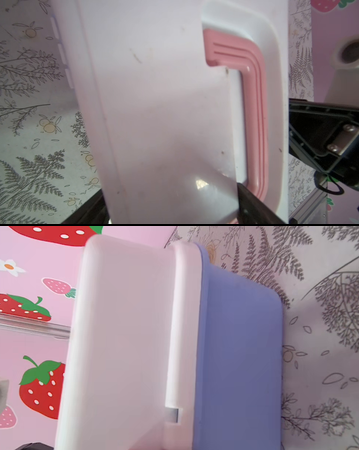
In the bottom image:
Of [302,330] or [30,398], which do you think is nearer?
[302,330]

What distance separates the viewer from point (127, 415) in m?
0.10

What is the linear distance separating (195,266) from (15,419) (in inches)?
32.36

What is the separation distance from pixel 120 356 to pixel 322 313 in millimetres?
115

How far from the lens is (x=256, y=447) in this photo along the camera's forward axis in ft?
0.44

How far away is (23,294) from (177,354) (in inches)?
27.46

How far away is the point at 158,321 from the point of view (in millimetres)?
116

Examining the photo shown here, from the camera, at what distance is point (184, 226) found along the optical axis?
0.37 metres

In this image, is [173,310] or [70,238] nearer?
[173,310]

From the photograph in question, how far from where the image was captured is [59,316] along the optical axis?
773mm

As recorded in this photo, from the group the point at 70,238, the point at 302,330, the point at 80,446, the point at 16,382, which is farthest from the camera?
the point at 16,382

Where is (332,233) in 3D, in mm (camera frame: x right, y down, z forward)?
(87, -56, 149)

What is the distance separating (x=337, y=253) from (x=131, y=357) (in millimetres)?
125

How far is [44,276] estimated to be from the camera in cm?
59.5

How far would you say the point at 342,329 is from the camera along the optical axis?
131mm

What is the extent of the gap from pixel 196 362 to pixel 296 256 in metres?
0.11

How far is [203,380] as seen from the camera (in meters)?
0.12

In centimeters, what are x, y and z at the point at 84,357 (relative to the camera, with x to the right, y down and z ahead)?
(-4.1, 0.8, 10.4)

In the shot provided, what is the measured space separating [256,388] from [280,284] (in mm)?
77

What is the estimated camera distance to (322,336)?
0.14m

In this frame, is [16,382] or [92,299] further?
[16,382]

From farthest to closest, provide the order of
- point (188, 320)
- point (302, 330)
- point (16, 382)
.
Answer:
1. point (16, 382)
2. point (302, 330)
3. point (188, 320)

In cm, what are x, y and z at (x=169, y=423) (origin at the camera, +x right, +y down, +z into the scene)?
(-0.5, 3.7, 10.8)
